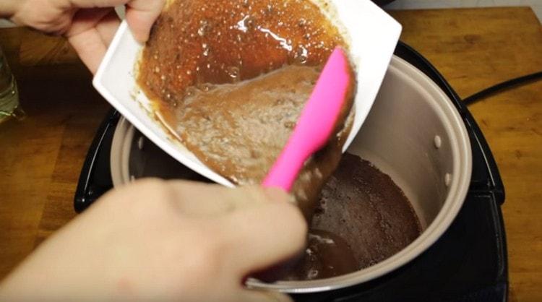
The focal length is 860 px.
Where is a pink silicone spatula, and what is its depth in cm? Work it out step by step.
Pixel: (313, 122)
Opposite edges: (278, 187), (346, 58)
Apparent size = sqrt((346 - 278)**2 + (187 - 58)**2) = 146 px
Physical size ~ 8.5 cm
Distance = focal length * physical size / apparent size = 860 * 8.5 / 146 = 50.1 cm
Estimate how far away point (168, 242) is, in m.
0.371
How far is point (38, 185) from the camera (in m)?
0.652
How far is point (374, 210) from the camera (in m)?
0.607
